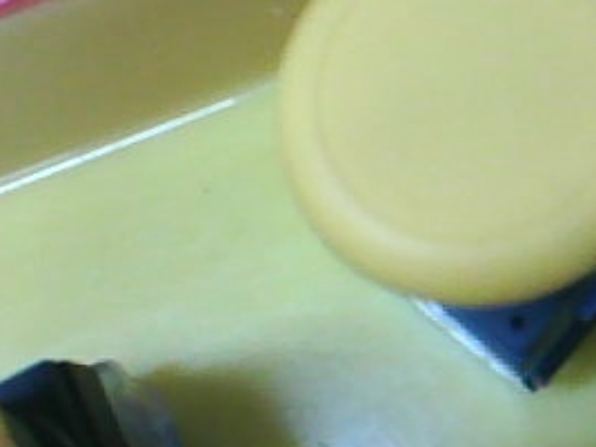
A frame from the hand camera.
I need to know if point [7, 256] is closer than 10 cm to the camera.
no
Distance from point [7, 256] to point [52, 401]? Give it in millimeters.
51 mm
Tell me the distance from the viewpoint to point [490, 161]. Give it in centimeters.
10.1 cm
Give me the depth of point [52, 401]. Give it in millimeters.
147 mm
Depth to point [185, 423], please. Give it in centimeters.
17.9 cm
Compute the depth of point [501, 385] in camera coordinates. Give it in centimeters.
16.9 cm
